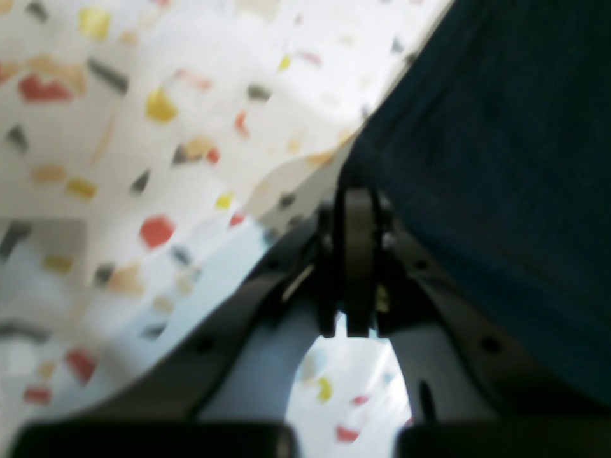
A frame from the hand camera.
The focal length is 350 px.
<question>Tell me if point x=405, y=256 is farther away than point x=96, y=383.
Options: No | Yes</question>
<answer>No</answer>
<question>Camera-to-point x=579, y=329 range?
Options: 8 in | 11 in</question>
<answer>8 in</answer>
<question>Straight-line distance, point x=69, y=403 to point x=579, y=329?
Options: 15 in | 11 in | 7 in</question>
<answer>11 in</answer>
<question>Estimate depth: point x=23, y=131.
Options: 3 in | 11 in | 6 in</question>
<answer>6 in</answer>
<question>what is distance of point x=254, y=397 to the camera
Options: 4 in | 3 in</question>
<answer>3 in</answer>
<question>Checking: how far is point x=33, y=324 from my camera right now?
Options: 2 in | 10 in | 6 in | 3 in</question>
<answer>6 in</answer>
<question>What's the z-distance of point x=69, y=403 from the camera?
Options: 10 in | 6 in</question>
<answer>6 in</answer>
